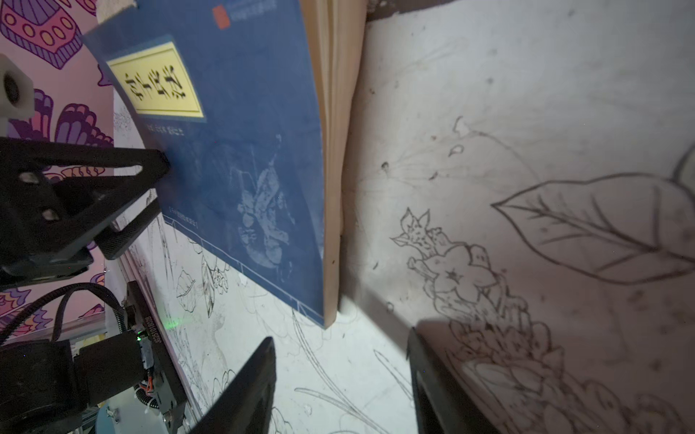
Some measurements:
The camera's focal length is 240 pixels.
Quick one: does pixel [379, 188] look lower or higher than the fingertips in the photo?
Higher
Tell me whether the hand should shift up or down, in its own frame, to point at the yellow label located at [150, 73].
Up
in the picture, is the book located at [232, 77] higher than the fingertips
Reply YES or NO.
YES
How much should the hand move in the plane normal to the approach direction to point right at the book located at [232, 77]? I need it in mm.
41 mm to the left, 88 mm up
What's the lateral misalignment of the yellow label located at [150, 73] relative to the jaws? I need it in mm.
100 mm to the left
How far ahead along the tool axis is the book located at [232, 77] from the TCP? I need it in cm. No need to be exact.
Roughly 5 cm
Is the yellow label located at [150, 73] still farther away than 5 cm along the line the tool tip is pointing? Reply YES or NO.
YES
